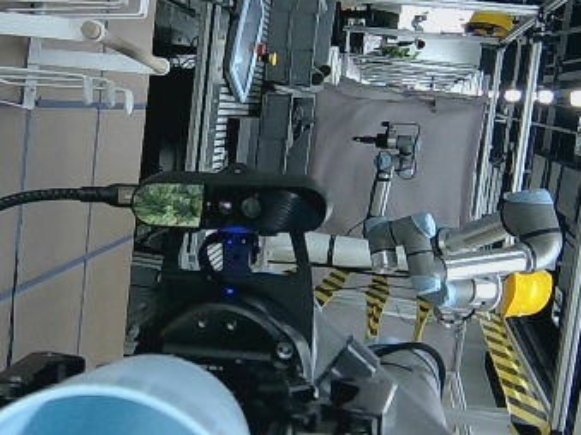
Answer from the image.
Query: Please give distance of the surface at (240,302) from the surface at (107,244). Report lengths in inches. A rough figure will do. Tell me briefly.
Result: Around 40 in.
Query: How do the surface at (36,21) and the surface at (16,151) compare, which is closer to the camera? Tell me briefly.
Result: Pretty sure it's the surface at (36,21).
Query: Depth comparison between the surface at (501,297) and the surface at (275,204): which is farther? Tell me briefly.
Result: The more distant is the surface at (501,297).
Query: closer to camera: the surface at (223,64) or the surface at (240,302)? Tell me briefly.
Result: The surface at (240,302), by the look of it.
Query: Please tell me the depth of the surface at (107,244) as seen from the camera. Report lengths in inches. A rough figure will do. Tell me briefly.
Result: Depth: 51 in.
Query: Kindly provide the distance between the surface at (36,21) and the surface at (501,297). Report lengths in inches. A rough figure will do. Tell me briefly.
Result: Approximately 85 in.
